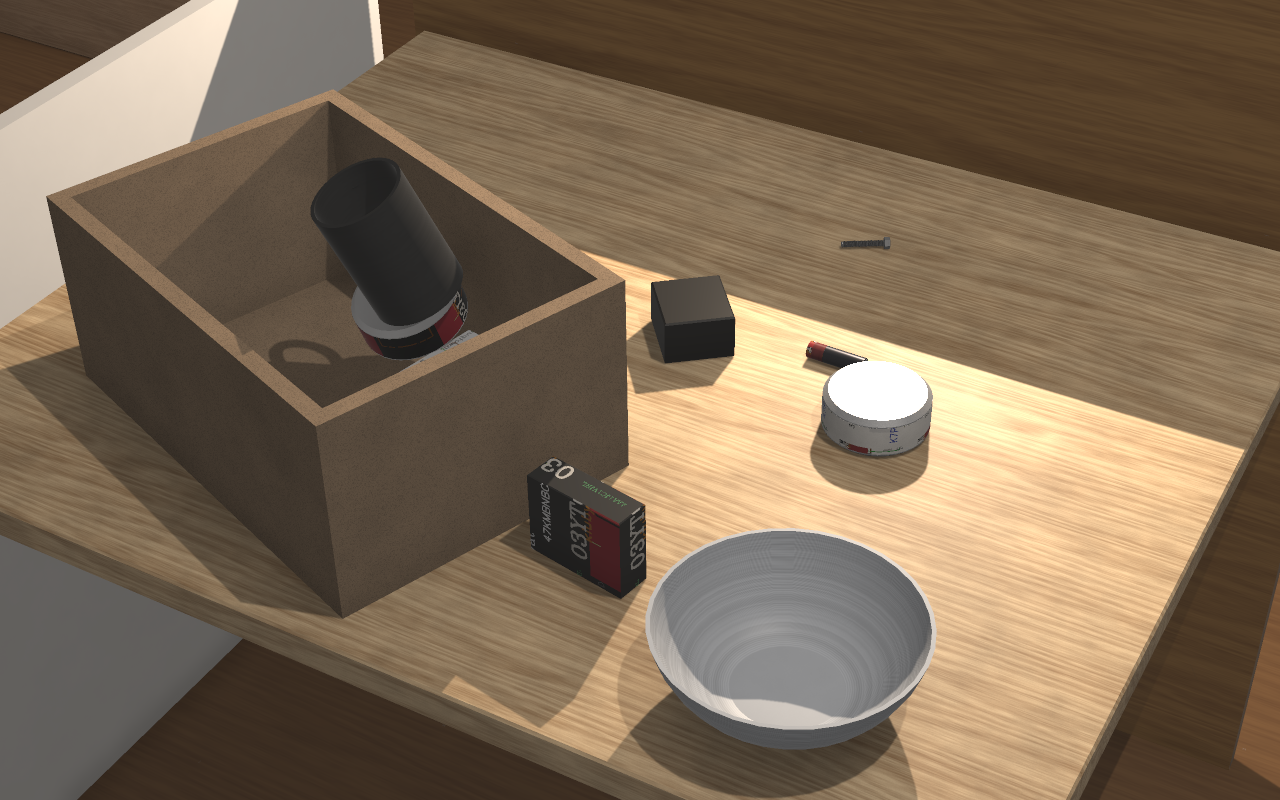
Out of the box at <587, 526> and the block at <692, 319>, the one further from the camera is the block.
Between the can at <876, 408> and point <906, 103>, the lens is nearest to the can at <876, 408>.
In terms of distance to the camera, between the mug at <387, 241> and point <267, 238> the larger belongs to point <267, 238>.
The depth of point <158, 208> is 1.56 m.
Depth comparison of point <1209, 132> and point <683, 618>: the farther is point <1209, 132>.
